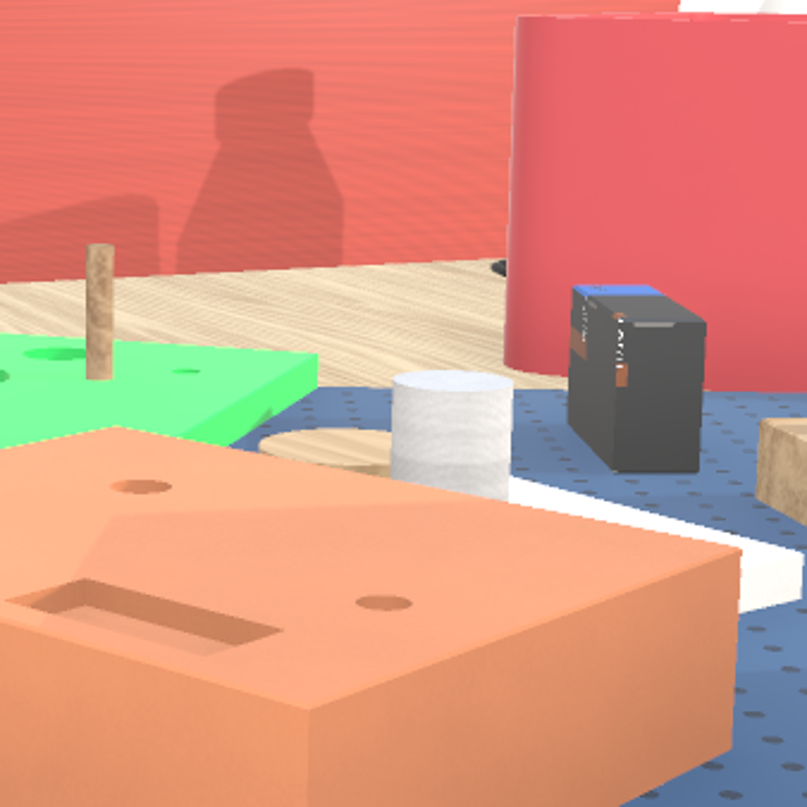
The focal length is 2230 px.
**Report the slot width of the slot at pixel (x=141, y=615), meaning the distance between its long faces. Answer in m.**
0.016

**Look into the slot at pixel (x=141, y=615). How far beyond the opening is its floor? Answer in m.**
0.004

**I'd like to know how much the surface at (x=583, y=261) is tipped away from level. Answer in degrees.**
90

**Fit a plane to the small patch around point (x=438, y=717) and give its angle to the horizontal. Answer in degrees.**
90

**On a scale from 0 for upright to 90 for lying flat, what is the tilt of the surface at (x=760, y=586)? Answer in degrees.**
0

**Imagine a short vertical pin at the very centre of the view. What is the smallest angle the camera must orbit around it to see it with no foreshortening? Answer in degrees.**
11

